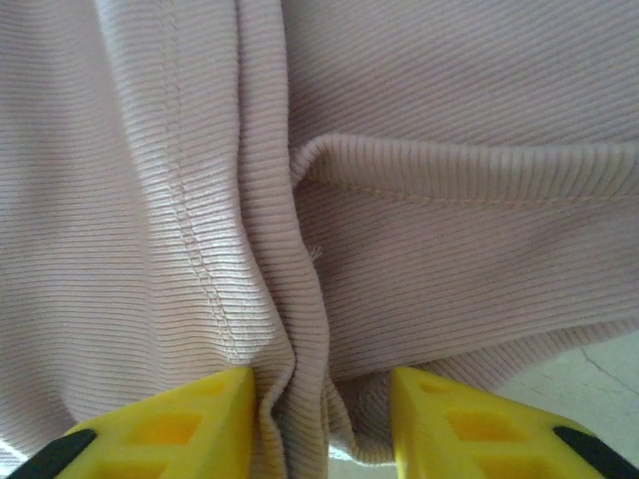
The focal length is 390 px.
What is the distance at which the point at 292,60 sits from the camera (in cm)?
9.8

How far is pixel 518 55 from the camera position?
0.276 feet

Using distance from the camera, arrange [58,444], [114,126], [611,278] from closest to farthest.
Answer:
[58,444] → [611,278] → [114,126]

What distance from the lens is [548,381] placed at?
0.092m

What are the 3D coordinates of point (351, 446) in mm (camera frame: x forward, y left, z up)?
(91, -9, -48)

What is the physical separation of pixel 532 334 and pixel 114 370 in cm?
11.3

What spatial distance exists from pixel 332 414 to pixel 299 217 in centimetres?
4.8

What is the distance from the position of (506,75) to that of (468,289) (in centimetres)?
4.8

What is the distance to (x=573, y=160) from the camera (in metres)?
0.078

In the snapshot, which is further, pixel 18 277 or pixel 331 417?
pixel 18 277

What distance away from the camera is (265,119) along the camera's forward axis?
84mm

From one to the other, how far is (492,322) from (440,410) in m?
0.027

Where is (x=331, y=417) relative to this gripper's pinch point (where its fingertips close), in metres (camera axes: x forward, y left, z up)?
(-0.003, -0.002, -0.005)

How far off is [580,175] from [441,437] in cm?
5.9

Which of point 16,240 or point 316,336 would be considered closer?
point 316,336

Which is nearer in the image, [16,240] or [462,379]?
[462,379]

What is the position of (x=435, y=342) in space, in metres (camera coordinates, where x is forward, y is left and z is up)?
(0.090, -0.028, -0.023)

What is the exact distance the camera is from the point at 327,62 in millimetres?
95

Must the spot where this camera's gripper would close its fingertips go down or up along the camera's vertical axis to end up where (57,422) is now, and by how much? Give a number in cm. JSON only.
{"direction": "down", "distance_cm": 2.4}

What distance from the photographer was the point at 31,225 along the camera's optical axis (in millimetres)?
125

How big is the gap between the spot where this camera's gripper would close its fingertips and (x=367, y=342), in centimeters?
1.6

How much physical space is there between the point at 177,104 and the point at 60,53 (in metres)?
0.065

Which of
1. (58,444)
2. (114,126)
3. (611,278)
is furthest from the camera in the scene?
(114,126)

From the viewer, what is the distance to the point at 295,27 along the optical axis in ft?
0.318

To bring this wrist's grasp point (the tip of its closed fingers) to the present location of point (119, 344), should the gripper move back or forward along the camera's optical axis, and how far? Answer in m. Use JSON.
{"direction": "forward", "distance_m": 0.024}

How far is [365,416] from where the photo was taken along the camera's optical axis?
3.78 inches

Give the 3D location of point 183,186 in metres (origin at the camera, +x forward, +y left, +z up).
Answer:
(0.088, 0.030, 0.012)
